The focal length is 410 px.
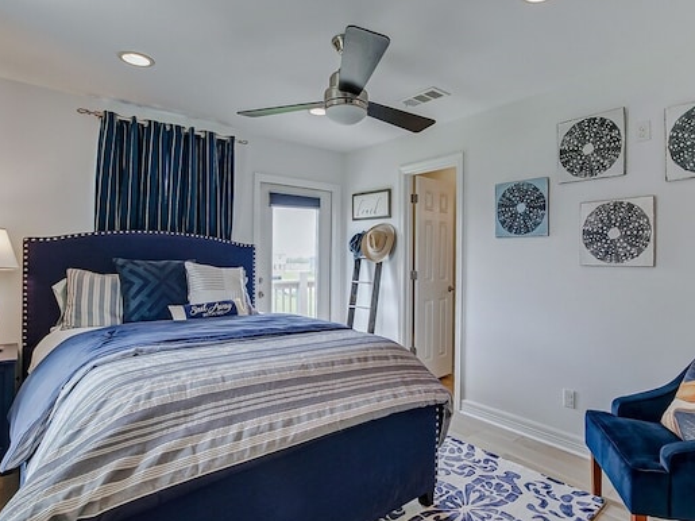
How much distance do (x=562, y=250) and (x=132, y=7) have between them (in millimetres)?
2875

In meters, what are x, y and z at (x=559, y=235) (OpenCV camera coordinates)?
(1.49, -0.18, 2.77)

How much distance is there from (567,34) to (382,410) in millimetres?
2165

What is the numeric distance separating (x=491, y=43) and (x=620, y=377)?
215cm

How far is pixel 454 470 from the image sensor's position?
8.12 ft

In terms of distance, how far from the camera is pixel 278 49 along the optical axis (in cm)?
237

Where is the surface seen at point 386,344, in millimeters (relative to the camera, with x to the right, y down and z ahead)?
(210, 444, 2148)

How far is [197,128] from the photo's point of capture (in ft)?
12.3

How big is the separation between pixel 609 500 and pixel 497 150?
2.40 metres

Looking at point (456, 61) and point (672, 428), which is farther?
point (456, 61)

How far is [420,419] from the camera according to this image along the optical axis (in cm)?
207

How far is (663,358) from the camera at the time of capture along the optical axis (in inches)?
89.6

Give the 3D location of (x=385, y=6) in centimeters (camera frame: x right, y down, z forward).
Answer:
(18, -120, 191)

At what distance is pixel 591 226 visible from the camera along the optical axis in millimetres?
2575

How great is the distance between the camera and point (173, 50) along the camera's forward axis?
244 centimetres

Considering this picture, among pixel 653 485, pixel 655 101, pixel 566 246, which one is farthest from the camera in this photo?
pixel 566 246

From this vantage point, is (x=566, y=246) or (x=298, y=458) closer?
(x=298, y=458)

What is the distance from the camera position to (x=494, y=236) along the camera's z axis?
3191 mm

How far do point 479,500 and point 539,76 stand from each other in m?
2.59

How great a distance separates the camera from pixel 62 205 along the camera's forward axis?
3164mm

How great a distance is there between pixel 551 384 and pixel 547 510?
98cm

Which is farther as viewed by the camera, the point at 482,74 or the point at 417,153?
the point at 417,153

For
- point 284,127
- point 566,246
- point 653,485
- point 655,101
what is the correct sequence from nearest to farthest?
point 653,485 < point 655,101 < point 566,246 < point 284,127
